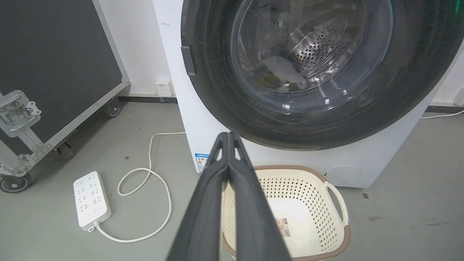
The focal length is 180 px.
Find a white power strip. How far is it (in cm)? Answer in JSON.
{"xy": [92, 206], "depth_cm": 60.4}
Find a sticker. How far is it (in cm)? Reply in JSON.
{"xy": [282, 220], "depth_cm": 54.4}
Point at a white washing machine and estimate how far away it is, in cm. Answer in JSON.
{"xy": [313, 74], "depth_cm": 41.8}
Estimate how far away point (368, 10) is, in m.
0.31
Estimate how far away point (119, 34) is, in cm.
95.5
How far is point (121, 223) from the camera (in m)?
0.58
